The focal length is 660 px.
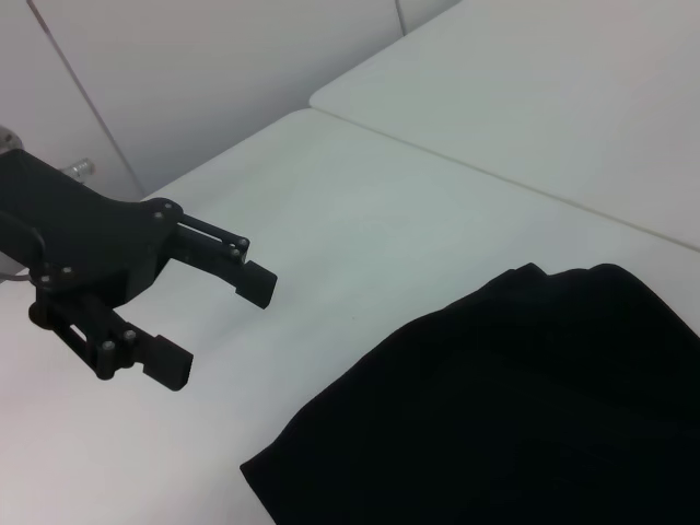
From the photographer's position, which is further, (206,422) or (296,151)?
(296,151)

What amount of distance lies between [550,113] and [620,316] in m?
0.271

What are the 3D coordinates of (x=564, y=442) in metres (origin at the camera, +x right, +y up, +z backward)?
(0.110, -0.094, -0.353)

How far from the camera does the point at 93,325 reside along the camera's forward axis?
0.320 meters

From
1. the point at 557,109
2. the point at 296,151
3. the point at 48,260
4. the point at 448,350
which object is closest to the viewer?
the point at 48,260

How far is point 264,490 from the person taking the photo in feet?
1.263

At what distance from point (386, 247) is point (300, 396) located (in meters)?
0.151

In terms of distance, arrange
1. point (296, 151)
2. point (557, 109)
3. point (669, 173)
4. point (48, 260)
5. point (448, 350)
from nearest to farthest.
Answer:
point (48, 260) < point (448, 350) < point (669, 173) < point (557, 109) < point (296, 151)

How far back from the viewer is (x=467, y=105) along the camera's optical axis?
670 millimetres

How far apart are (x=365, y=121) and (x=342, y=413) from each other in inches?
15.35

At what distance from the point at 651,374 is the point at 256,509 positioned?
233 millimetres

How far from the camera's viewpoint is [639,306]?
0.396 meters

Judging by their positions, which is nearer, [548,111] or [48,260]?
[48,260]

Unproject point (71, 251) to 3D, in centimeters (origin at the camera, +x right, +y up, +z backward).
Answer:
(-13.9, 0.7, -32.6)

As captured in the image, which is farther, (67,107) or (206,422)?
(67,107)

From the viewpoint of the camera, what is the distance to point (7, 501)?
45.1 centimetres

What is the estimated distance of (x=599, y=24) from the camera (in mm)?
706

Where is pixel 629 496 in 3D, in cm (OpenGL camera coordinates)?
(13.2, -11.1, -32.2)

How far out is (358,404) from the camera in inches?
16.34

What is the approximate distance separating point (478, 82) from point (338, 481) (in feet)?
1.544

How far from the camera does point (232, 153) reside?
76.0 centimetres

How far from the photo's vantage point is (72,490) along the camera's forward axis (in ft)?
1.433

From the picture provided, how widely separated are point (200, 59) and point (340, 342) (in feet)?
1.464
